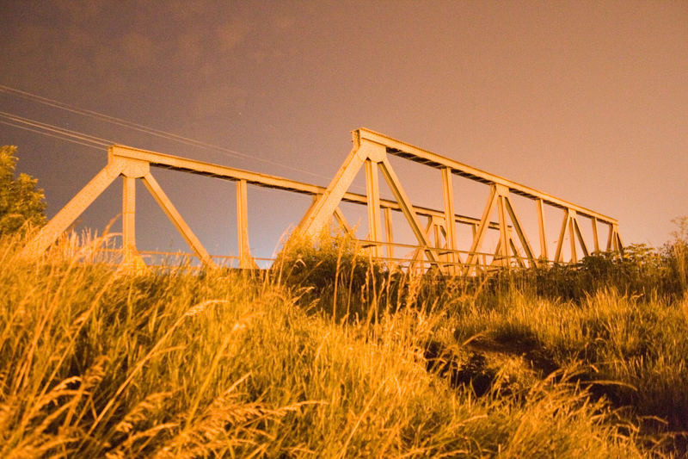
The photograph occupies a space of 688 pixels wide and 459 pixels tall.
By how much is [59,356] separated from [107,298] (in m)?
1.14

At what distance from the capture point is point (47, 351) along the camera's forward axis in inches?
86.0

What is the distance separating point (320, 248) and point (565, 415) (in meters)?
6.36

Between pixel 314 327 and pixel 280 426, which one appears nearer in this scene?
pixel 280 426

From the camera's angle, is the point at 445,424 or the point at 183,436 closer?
the point at 183,436

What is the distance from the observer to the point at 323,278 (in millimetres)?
9492

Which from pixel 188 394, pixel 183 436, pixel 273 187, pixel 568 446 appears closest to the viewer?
pixel 183 436

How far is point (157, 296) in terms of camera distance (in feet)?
11.8

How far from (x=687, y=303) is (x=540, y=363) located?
2.50 meters

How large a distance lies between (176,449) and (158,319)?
1.35 meters

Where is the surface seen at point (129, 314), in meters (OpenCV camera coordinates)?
(-1.21, 0.48, 2.73)

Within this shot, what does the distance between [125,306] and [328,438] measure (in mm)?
1774

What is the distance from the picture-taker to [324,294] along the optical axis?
8.26 metres

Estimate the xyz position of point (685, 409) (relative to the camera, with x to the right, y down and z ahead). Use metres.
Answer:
(3.21, 1.69, 4.54)

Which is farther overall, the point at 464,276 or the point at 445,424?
the point at 464,276

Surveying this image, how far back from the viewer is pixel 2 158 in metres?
21.3

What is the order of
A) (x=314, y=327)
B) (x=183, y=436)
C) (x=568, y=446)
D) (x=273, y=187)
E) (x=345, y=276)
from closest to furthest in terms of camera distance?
(x=183, y=436) → (x=568, y=446) → (x=314, y=327) → (x=345, y=276) → (x=273, y=187)

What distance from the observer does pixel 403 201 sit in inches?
476

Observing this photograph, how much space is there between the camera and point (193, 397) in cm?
225

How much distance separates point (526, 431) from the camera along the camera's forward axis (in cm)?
275

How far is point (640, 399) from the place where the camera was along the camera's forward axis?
477 cm

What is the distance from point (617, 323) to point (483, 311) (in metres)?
1.99

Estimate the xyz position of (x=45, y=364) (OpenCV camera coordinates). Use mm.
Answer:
(-1277, 577, 2064)
